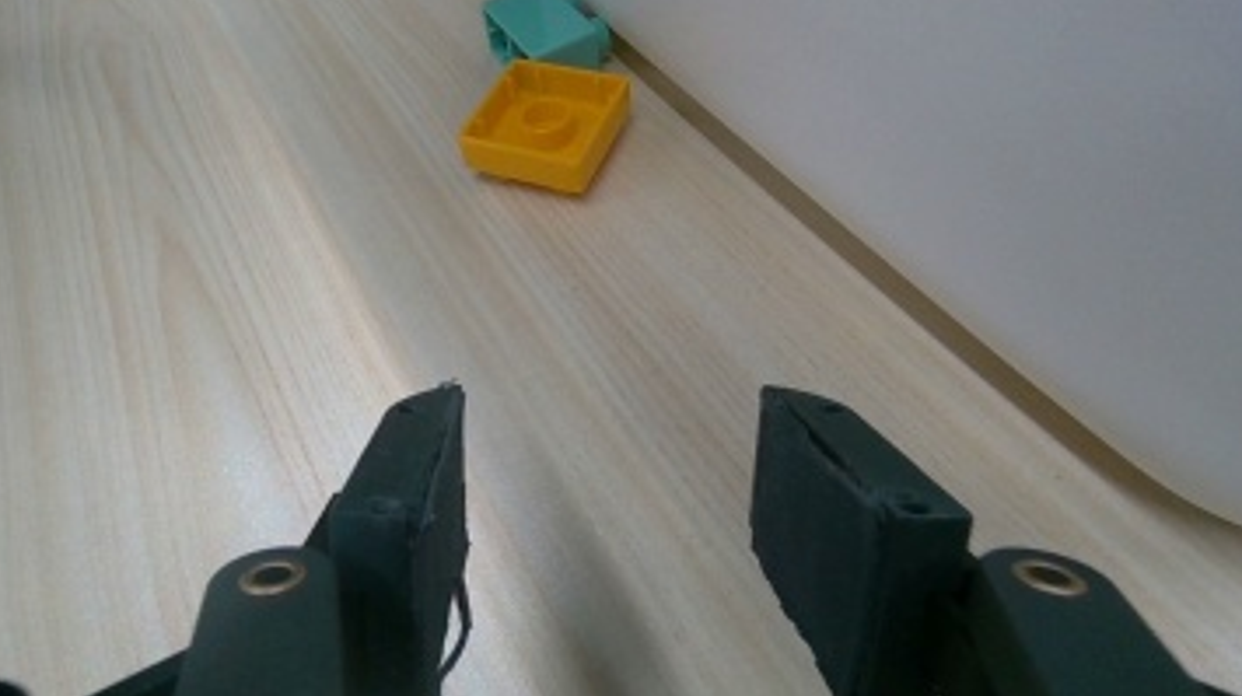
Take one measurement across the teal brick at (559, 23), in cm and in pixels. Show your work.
Physical size ≈ 3.5 cm
Edges: (483, 17), (609, 28)
Size in the image = √((609 - 483)² + (28 - 17)²) = 126 px
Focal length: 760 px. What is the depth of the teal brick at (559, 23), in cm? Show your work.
Distance = focal length × physical size / size in the image = 760 × 3.5 / 126 = 21.1 cm
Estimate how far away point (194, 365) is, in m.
0.170
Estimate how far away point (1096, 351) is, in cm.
11.4
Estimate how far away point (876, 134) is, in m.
0.132
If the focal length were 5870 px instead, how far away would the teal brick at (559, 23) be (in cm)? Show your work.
Distance = focal length × physical size / size in the image = 5870 × 3.5 / 126 = 163.1 cm
